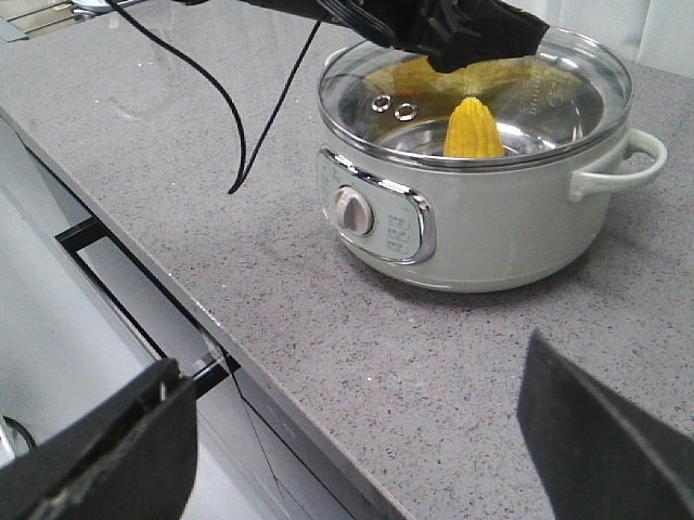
<question>Sweeping sideways from the photo's centre, which direction gets you to the edge without ever passing the corn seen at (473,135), right or left?</question>
<answer>left</answer>
<question>If this photo were flipped left-to-right, on which side would the pot seen at (459,224) appear, right or left?</question>
<answer>left</answer>
<question>To approach the corn, should a gripper at the image's centre head left or right in the picture?</question>
<answer>right</answer>
<question>If the pot seen at (459,224) were pushed directly toward the centre of the photo, which way would it move in the image, right or left?</question>
<answer>left</answer>
